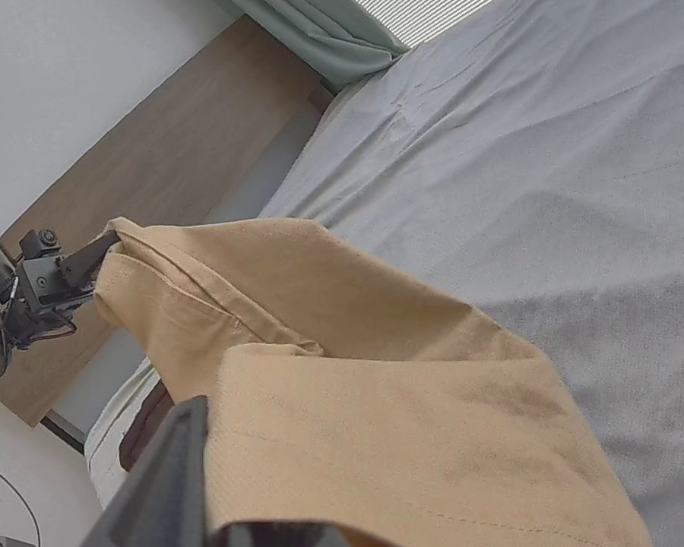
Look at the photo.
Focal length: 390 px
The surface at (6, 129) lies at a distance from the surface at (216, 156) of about 64.7 centimetres.
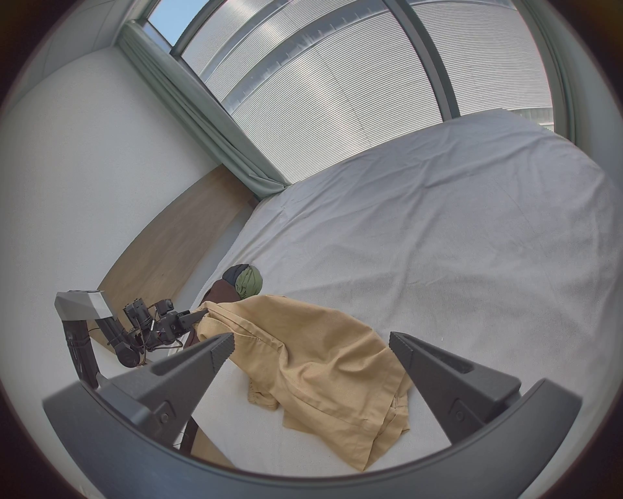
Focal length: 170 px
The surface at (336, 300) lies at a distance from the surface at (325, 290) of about 4.5 centimetres.
